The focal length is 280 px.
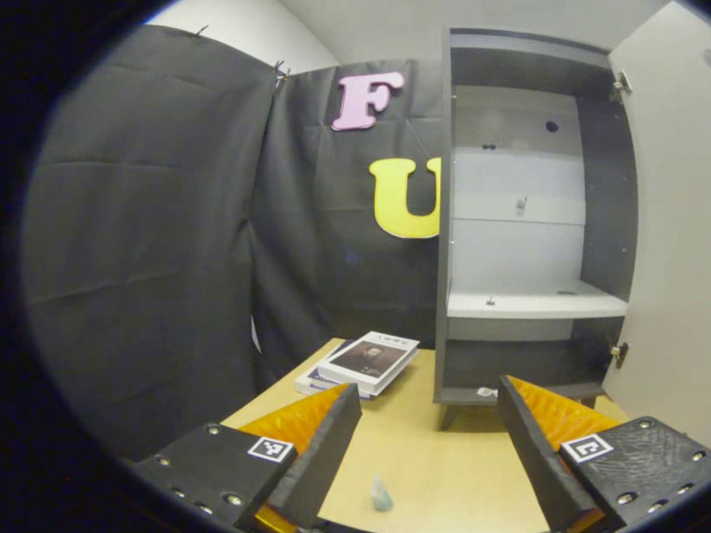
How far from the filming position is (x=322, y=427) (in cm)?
10.3

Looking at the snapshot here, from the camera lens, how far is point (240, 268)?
1.087 meters

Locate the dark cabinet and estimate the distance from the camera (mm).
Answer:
(450, 201), 413 mm

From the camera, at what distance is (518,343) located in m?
0.650

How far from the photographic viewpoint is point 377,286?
39.85 inches

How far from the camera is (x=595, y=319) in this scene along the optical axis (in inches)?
18.22

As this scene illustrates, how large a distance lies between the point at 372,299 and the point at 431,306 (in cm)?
22.1

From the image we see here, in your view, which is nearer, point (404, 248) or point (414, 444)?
point (414, 444)

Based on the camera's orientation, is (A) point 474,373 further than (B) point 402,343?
No

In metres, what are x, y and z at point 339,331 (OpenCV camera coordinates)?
(-0.076, 0.298, 1.106)

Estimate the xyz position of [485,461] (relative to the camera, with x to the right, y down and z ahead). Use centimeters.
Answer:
(23.2, 48.3, 39.6)

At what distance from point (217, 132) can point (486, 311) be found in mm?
1218

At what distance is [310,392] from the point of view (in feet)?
2.346

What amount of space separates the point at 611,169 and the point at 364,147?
2.841 feet

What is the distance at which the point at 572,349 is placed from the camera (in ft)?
1.790

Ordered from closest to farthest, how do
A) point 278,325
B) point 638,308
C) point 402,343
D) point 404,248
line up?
1. point 638,308
2. point 402,343
3. point 404,248
4. point 278,325

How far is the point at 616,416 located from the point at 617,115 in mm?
848

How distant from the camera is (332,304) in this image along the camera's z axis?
1.095m

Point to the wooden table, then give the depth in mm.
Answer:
[429,450], 472 mm
